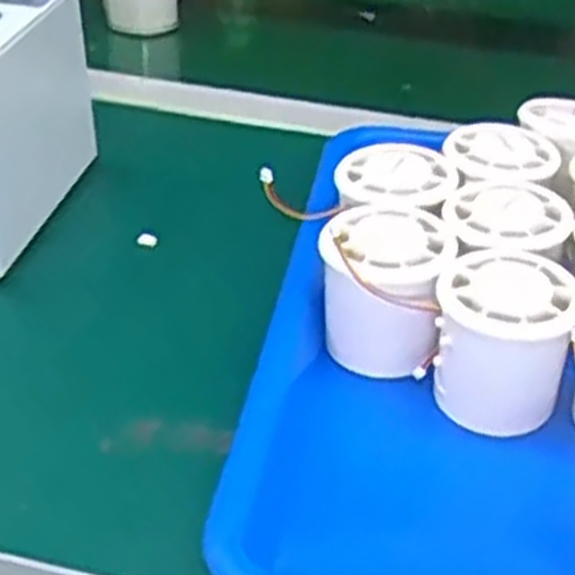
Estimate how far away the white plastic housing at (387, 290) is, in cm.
42.8
